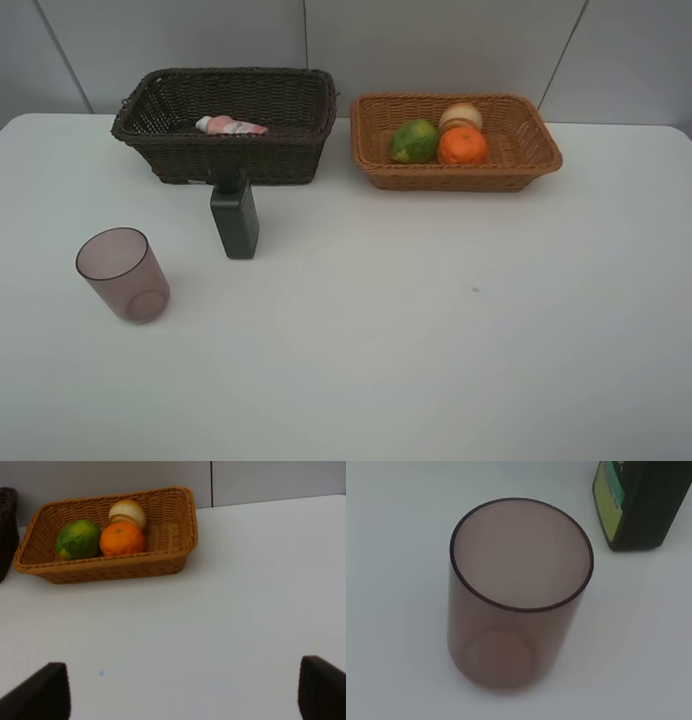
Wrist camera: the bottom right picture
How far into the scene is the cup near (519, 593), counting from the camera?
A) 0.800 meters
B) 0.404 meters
B
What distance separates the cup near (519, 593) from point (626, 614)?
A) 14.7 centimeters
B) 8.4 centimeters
B
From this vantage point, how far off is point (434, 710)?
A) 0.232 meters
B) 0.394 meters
B
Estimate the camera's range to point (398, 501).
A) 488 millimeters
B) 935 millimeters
A
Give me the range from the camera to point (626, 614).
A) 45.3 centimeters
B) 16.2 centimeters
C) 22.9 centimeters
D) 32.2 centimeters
A
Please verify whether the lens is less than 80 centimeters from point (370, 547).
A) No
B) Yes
B
